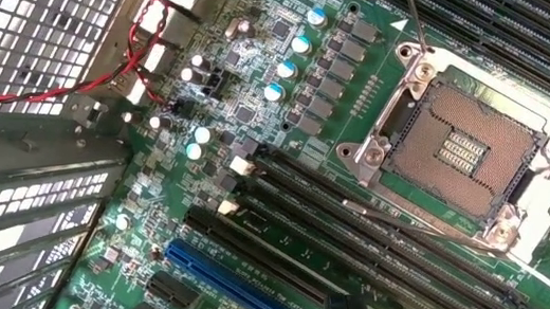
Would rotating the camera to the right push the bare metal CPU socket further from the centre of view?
No
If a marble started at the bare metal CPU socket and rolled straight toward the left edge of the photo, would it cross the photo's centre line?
Yes
